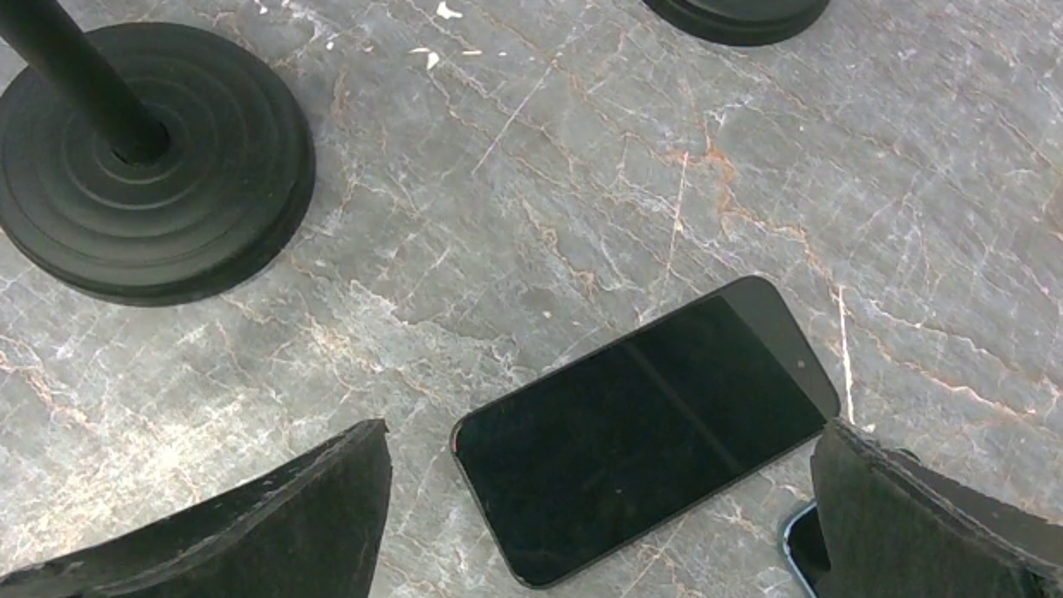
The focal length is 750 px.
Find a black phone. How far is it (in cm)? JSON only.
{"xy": [649, 427], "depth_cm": 29.0}
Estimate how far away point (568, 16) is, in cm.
33.3
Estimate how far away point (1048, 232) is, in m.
0.350
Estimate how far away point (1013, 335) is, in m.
0.334
